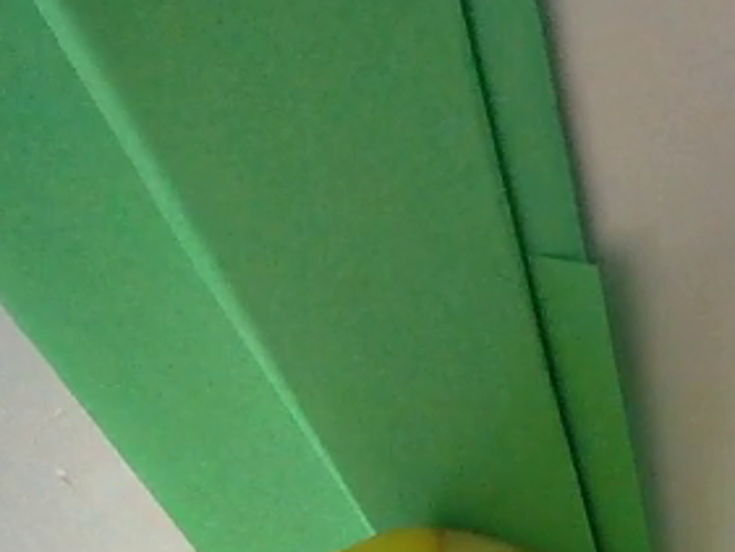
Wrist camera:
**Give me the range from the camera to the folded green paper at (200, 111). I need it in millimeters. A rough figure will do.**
About 88mm from the camera.

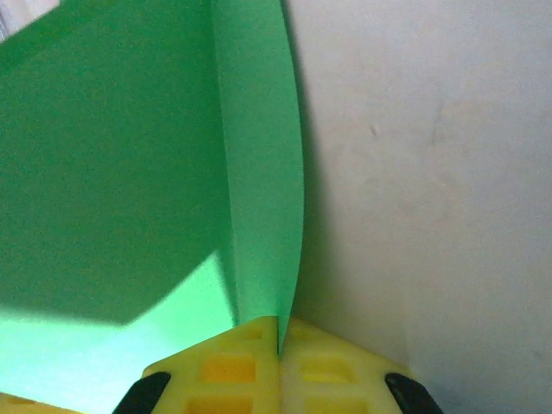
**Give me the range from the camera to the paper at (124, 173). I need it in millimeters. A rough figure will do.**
About 81mm from the camera.

